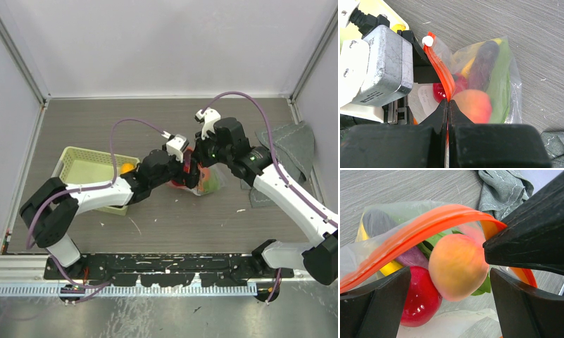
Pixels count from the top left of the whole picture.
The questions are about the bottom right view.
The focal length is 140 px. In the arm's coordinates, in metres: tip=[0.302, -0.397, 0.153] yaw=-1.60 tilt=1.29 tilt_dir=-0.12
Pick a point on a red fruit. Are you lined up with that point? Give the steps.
Red fruit: at (418, 297)
Going straight down, the gripper lands at: (450, 270)
Gap right in the picture ~ -0.028 m
Gap up in the picture ~ -0.028 m
Picture right, in the arm's axes = (cos(yaw), sin(yaw)) = (cos(-1.60), sin(-1.60)) = (-0.029, -1.000)
Picture up, in the arm's axes = (-sin(yaw), cos(yaw)) = (1.000, -0.029)
Move = gap right * picture right + gap up * picture up = -0.028 * (-0.029, -1.000) + (-0.028) * (1.000, -0.029) = (-0.027, 0.029) m
Target = tip + move = (0.302, -0.397) + (-0.027, 0.029) = (0.275, -0.368) m
Length of the move = sqrt((-0.027)**2 + 0.029**2) = 0.040 m
Lined up (within 0.02 m)? 0.040 >= 0.02, so no
